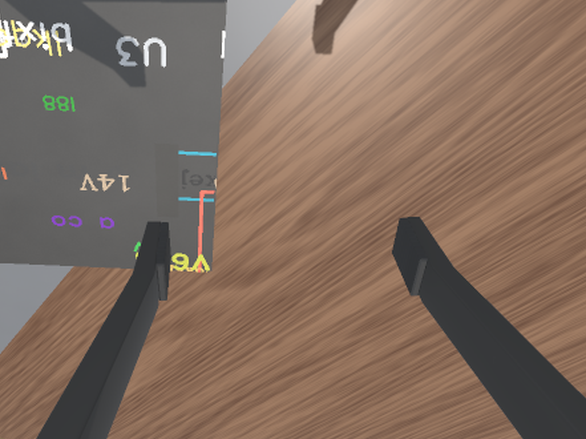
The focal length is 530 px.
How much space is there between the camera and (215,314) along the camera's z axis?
1.214 feet

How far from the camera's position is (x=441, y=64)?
255 mm

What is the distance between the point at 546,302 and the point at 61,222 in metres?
0.320

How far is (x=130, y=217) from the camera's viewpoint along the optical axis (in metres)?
0.271

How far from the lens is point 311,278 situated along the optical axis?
35.2cm

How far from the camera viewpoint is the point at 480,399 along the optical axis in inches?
18.56

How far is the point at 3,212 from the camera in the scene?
0.856 ft

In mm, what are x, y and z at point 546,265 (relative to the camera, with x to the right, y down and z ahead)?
(158, 28, 360)

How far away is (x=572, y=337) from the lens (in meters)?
0.417

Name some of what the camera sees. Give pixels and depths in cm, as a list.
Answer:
- book [71,64]: 21.0 cm

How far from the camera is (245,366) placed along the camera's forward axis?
0.416 metres

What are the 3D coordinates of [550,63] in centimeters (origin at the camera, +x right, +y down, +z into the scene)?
(11.9, -7.4, 26.1)
